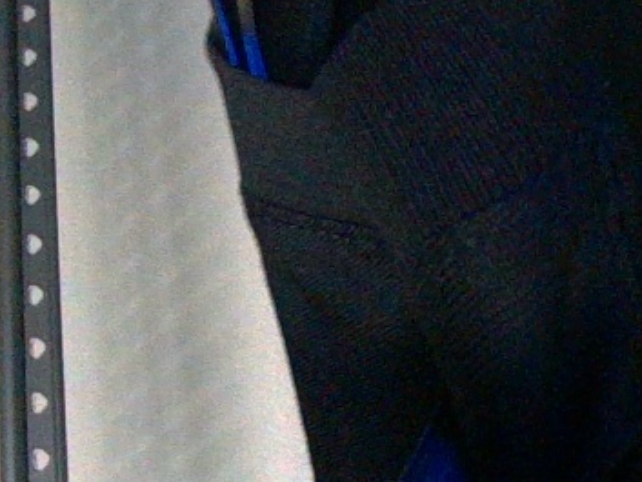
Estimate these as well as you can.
Input: If I drew a straight line from the surface at (539, 362) to the surface at (495, 250), how long would it be in cm?
Output: 1.2 centimeters
Input: How far is the surface at (50, 437) located from the surface at (601, 391) in cm?
Output: 82.6 centimeters
Input: checking depth order, the surface at (539, 362) or the surface at (50, 437) nearer the camera?
Output: the surface at (539, 362)
Input: What is the distance between the camera and the surface at (495, 250) in cm?
Output: 7.0 centimeters
Input: What is the distance between the surface at (535, 310) and the surface at (313, 170), measured point to point in cm?
Output: 3.3 centimeters
Input: What's the depth of the surface at (313, 170) in this frame in cm?
Output: 8.9 centimeters
